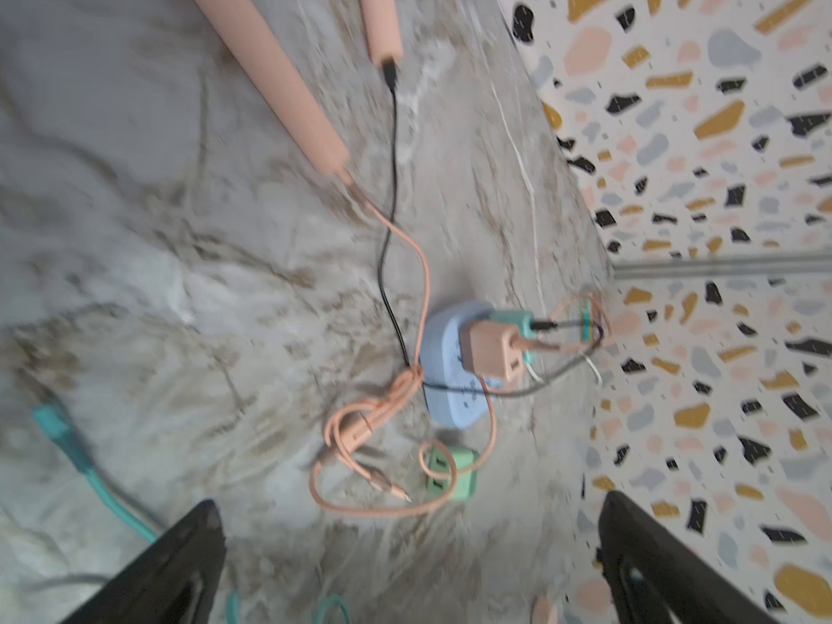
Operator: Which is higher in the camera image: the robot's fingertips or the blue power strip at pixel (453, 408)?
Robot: the blue power strip at pixel (453, 408)
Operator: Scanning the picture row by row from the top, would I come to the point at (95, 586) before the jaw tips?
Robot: no
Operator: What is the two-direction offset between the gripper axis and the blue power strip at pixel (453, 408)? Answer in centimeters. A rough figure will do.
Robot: 4 centimeters to the right and 13 centimeters down
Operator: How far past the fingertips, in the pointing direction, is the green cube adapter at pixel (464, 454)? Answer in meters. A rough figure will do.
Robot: around 0.19 meters
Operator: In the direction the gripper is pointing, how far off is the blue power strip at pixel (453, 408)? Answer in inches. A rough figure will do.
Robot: around 8 inches
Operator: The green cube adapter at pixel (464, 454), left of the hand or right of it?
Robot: right
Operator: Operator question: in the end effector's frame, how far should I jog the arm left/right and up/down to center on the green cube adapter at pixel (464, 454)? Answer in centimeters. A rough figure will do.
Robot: 6 centimeters to the right and 18 centimeters down
